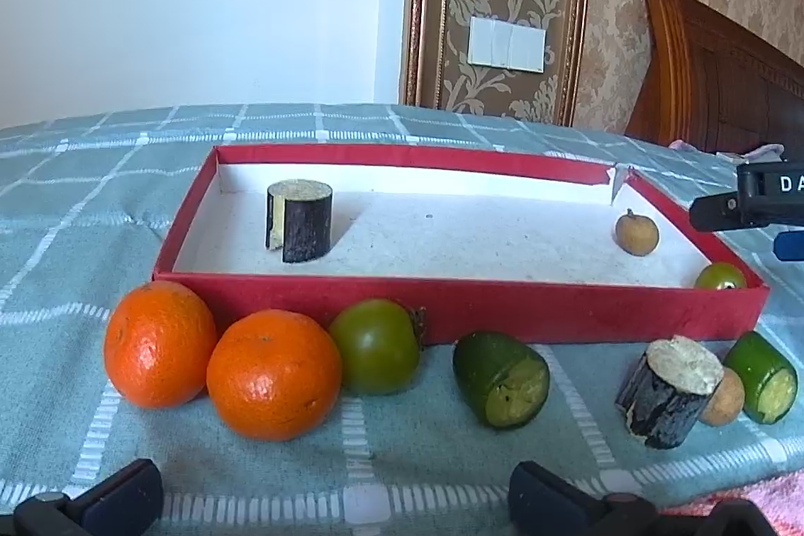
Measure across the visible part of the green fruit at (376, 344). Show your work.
Physical span ≈ 3.4 cm
Opposite edges: (364, 300), (389, 393)
Span in pixels = √((389 − 364)² + (393 − 300)²) = 96 px
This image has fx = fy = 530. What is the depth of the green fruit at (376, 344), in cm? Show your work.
Distance = focal length × physical span ÷ span in pixels = 530 × 3.4 ÷ 96 = 18.8 cm
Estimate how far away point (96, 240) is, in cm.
29.0
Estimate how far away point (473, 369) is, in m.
0.181
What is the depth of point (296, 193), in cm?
26.3
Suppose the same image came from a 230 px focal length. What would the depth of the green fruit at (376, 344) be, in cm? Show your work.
Distance = focal length × physical span ÷ span in pixels = 230 × 3.4 ÷ 96 = 8.1 cm
